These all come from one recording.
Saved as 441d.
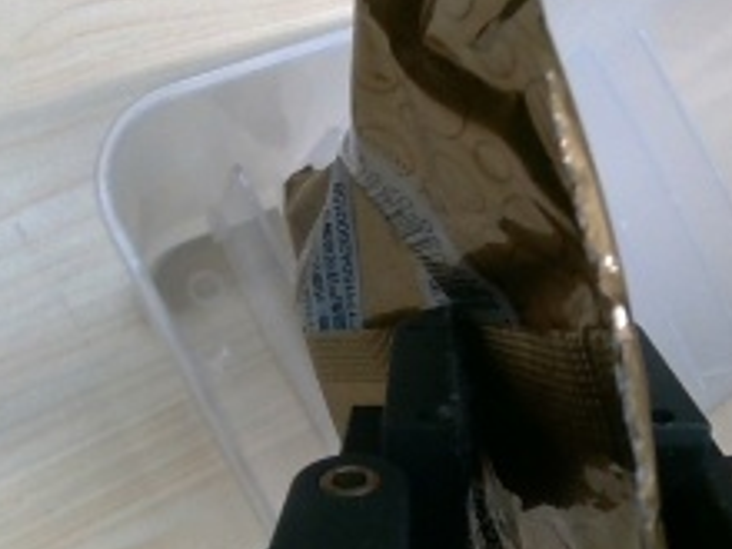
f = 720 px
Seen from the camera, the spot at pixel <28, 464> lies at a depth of 22 centimetres.
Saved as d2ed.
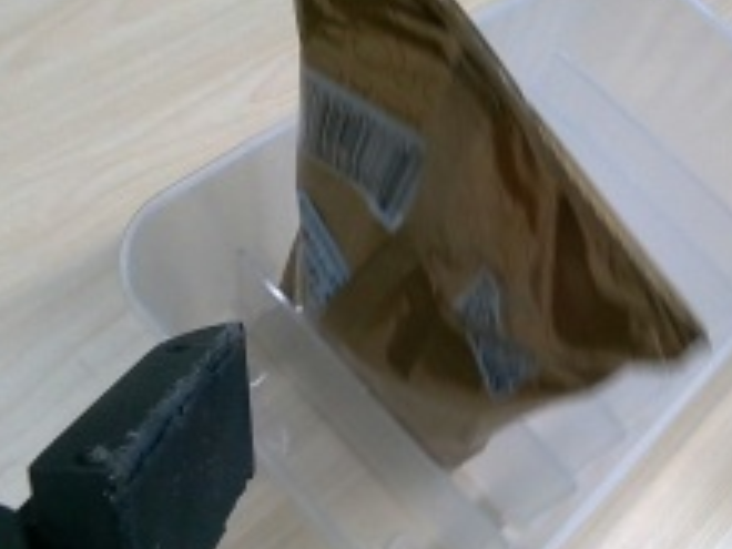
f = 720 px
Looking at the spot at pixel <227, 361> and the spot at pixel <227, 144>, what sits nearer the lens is the spot at pixel <227, 361>.
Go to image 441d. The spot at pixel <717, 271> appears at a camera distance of 32 centimetres.
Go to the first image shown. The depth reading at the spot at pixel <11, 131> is 24 centimetres.
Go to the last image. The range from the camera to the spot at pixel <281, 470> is 26 centimetres.
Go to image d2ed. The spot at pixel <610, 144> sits 34 centimetres from the camera.
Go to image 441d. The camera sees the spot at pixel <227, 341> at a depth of 24 centimetres.
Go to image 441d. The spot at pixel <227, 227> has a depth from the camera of 25 centimetres.
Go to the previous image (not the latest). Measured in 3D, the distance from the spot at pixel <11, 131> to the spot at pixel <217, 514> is 14 centimetres.
